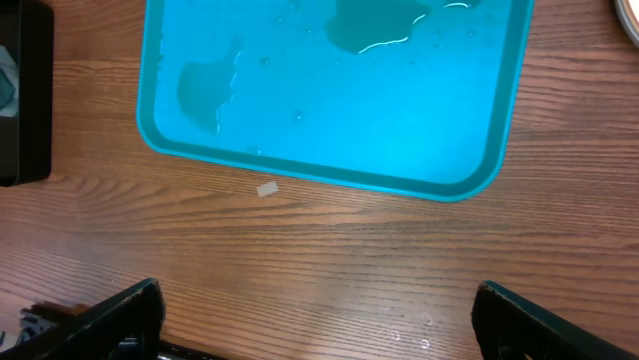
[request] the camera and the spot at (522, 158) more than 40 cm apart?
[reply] Nope.
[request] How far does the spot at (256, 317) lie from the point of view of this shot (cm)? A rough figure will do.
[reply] Roughly 38 cm.
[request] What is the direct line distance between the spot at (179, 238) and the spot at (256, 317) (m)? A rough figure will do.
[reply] Around 0.14 m, point to point.
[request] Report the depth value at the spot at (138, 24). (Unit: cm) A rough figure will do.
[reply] The camera is 42 cm from the spot at (138, 24).
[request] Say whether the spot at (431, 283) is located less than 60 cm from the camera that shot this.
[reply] Yep.
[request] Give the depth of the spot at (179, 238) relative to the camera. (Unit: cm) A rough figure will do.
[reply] About 41 cm from the camera.
